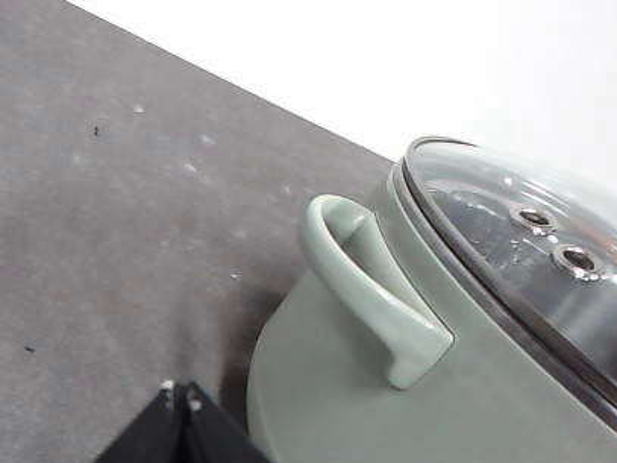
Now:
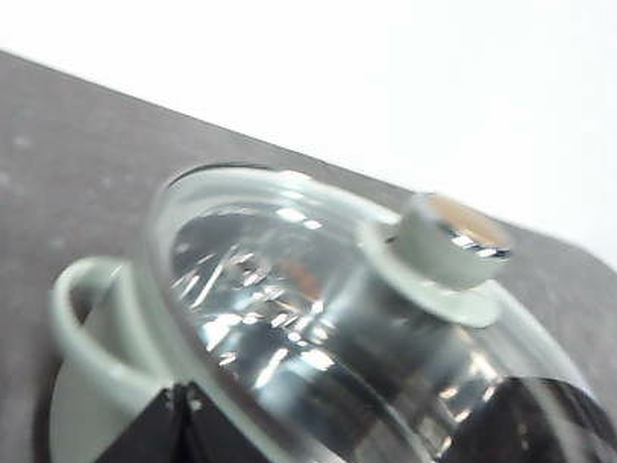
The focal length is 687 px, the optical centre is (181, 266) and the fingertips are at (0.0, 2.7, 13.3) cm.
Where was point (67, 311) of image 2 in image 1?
[326, 231]
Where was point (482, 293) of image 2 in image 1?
out of view
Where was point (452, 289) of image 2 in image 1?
out of view
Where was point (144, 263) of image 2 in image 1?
[395, 211]
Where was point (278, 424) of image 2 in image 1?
[594, 371]
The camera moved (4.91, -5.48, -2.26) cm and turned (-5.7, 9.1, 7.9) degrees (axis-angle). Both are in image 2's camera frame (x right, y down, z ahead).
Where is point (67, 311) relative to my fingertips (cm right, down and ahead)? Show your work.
Same point in image 1: (326, 231)
Lens distortion: small
With the camera's turn undone = (326, 231) rotated by (5.7, -9.1, -7.9) degrees = (205, 151)
Disparity in y = 151 − 311 = -160 px
Pixels from centre = 151 − 266 = -115 px
Depth = (focal length × move down − pixels from centre × move ahead) ÷ disparity = (687 × (-5.48) − (-115) × (-2.26)) ÷ (-160) = (-3764.76 − 259.9) ÷ (-160) = -4024.66 ÷ (-160) = 25.2 cm
Right of the camera = (x − centre x) × depth ÷ focal length = (67 − 181) × 25.2 ÷ 687 = -4.2 cm
Down from the camera = (y − centre y) × depth ÷ focal length = (311 − 266) × 25.2 ÷ 687 = 1.7 cm
From the fingertips = (right, down, depth) − fingertips = (-4.2, 1.7, 25.2) − (0.0, 2.7, 13.3) = (-4.2, -1.0, 11.9) cm
Between the fingers? no
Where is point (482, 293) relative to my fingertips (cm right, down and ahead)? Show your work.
Same point in image 1: out of view, so can't triangulate
Depth ≈ 28.9 cm
Right of the camera = (x − centre x) × depth ÷ focal length = (482 − 181) × 28.9 ÷ 687 = 12.7 cm
Down from the camera = (y − centre y) × depth ÷ focal length = (293 − 266) × 28.9 ÷ 687 = 1.1 cm
From the fingertips = (right, down, depth) − fingertips = (12.7, 1.1, 28.9) − (0.0, 2.7, 13.3) = (12.7, -1.6, 15.6) cm
Between the fingers? no
